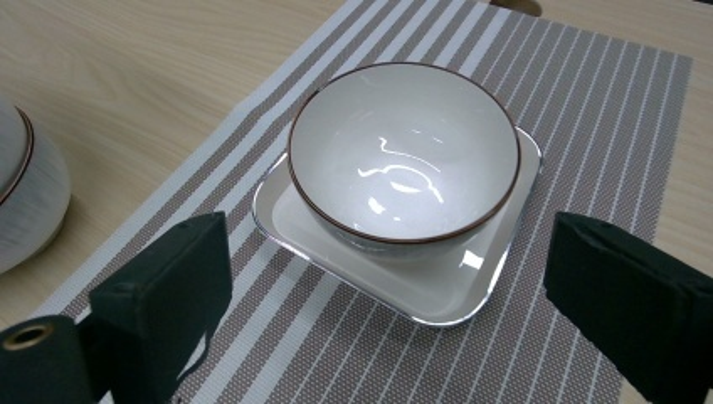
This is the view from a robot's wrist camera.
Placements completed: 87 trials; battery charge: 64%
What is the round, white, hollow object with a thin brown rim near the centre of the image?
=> A bowl
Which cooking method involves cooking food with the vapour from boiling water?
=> Steaming
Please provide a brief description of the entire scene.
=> A white bowl with a brown rim rests on a pale rectangular tray with rounded corners, which sits on a grey and white striped mat. The mat lies on a light wooden table, and part of another pale, rounded item is visible at the left edge. Two dark gripper fingers extend into view from the lower left and lower right.
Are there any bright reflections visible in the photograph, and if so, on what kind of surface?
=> Yes, on glossy white surfaces
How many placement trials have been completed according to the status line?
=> A total of 87 placement trials have been completed.
What's the z-distance of the square plate seen at (471,292) from the camera?
=> Approximately 20.5 centimeters.
